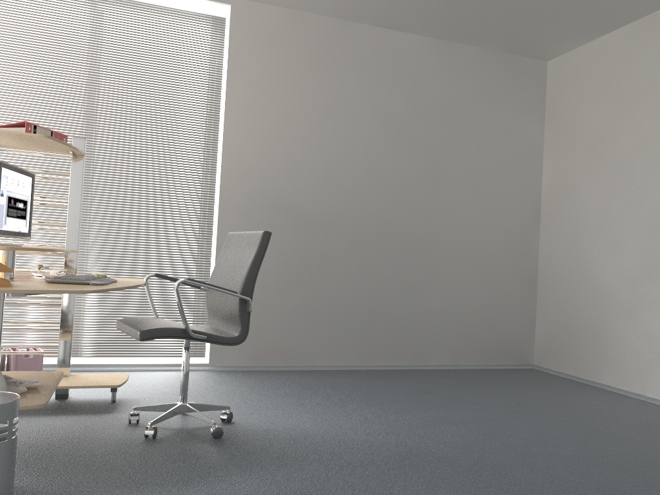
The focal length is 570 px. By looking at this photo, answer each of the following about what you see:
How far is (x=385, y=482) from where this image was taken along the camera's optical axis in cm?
237

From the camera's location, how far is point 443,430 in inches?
126

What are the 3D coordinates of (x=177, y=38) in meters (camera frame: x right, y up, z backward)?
(-1.21, 1.65, -4.53)

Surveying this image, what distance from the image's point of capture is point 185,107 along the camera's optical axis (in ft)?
14.9

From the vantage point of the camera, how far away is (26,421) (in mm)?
2930

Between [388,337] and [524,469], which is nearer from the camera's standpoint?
[524,469]

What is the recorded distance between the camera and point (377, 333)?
4.99 m

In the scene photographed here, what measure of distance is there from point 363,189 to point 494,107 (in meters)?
1.57

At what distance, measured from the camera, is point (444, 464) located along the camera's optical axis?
2631mm

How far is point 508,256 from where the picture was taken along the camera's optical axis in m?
5.43

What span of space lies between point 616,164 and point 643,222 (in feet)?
1.88

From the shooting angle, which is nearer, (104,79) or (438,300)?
(104,79)

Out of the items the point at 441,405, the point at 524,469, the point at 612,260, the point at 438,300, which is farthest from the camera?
the point at 438,300

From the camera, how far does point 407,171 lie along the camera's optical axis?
5093mm

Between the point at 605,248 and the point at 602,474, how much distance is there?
261 centimetres

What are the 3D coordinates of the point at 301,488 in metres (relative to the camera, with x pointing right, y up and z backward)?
(-0.11, -0.95, -2.25)

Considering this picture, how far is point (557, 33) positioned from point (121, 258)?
410 cm

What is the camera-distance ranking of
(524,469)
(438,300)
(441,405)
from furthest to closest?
(438,300) > (441,405) > (524,469)

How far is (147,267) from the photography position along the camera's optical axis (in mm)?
4438

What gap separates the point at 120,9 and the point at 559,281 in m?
4.38

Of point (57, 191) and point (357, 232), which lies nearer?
point (57, 191)

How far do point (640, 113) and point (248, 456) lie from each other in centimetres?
396

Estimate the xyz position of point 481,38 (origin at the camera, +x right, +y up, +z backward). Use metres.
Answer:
(1.36, 1.88, -5.14)
